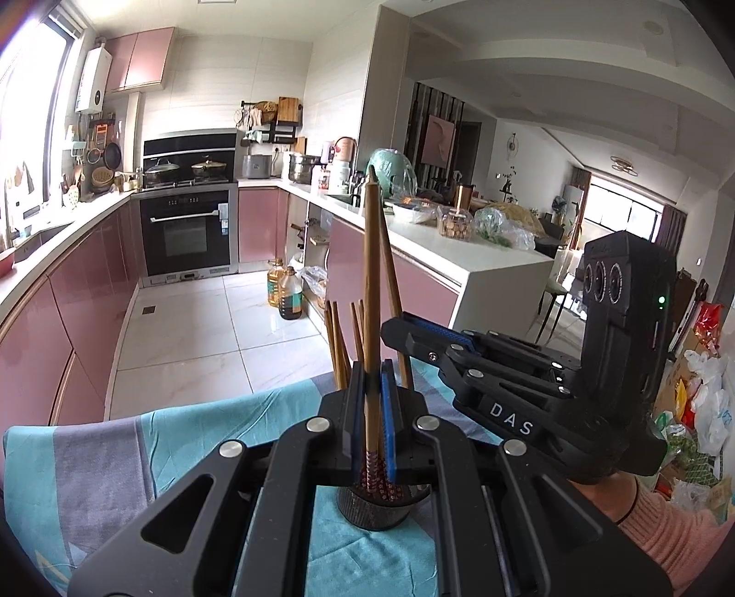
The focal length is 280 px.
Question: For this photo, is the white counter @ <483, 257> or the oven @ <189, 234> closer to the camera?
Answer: the white counter

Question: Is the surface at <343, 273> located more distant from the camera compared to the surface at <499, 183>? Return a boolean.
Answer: false

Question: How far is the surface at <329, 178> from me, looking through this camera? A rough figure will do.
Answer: 170cm

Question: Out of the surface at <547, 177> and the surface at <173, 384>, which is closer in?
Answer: the surface at <173, 384>

